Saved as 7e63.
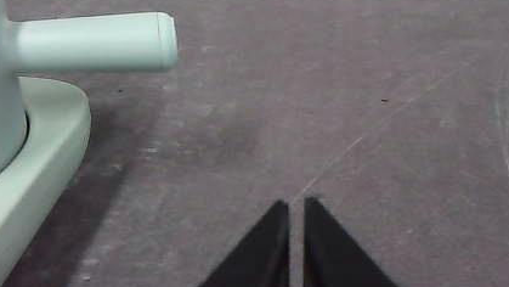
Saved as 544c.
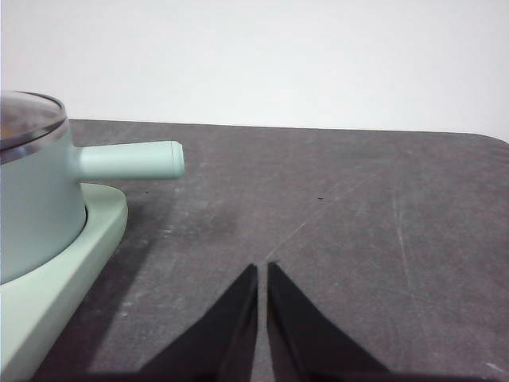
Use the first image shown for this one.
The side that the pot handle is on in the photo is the left.
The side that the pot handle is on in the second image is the left.
